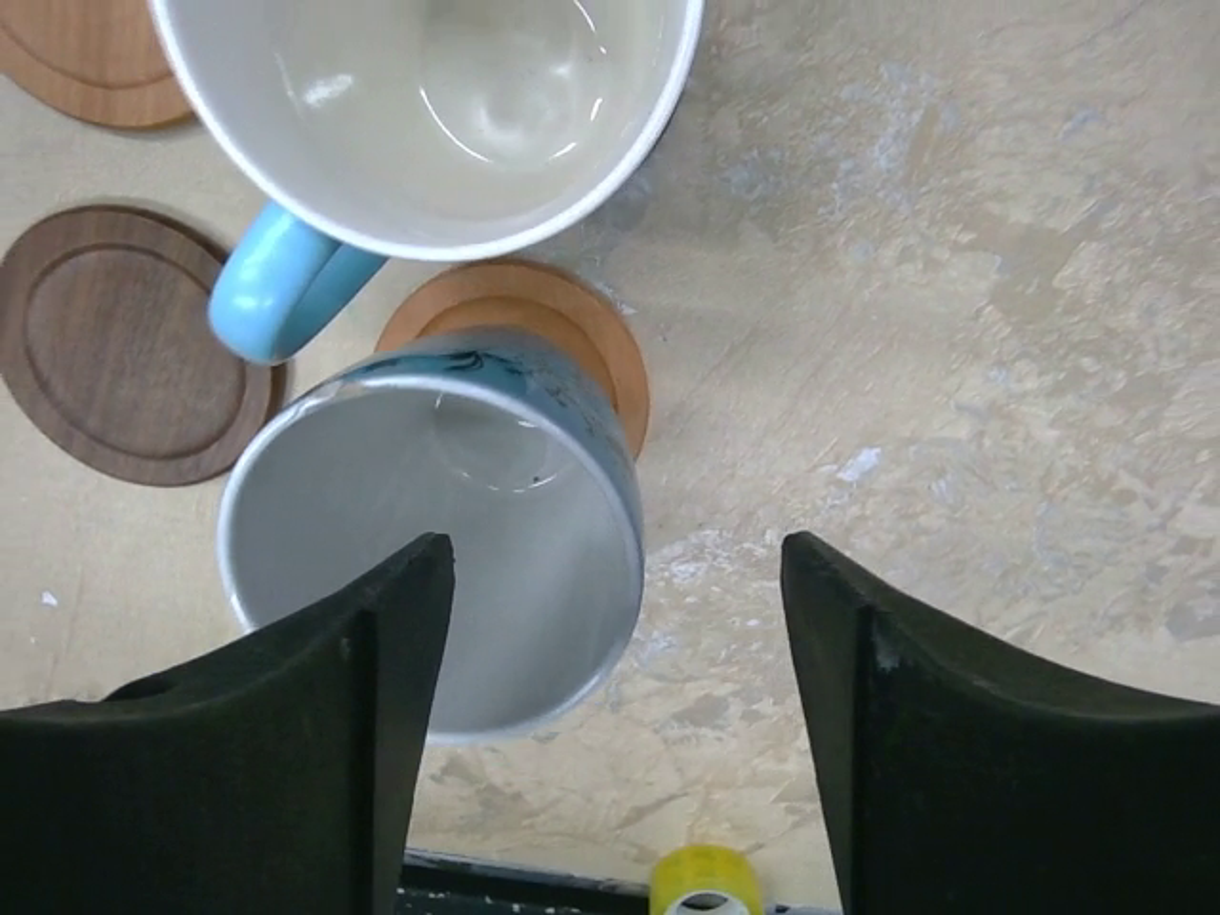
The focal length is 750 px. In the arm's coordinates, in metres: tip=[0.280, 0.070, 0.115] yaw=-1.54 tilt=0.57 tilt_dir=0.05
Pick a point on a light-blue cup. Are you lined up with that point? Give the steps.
Light-blue cup: pixel (408, 128)
Going straight down, the gripper lands at: (616, 546)
Offset right in the picture ~ -0.053 m
Offset up in the picture ~ 0.085 m
Picture right, in the arm's axes = (cos(yaw), sin(yaw)) = (cos(-1.54), sin(-1.54)) = (0.031, -1.000)
Picture up, in the arm's axes = (-sin(yaw), cos(yaw)) = (1.000, 0.031)
Move = offset right * picture right + offset up * picture up = -0.053 * (0.031, -1.000) + 0.085 * (1.000, 0.031) = (0.083, 0.056) m
New position = tip + move = (0.280, 0.070) + (0.083, 0.056) = (0.363, 0.126) m
Distance to move = sqrt(0.083**2 + 0.056**2) = 0.100 m
Lined up (within 0.02 m)? 0.100 >= 0.02, so no
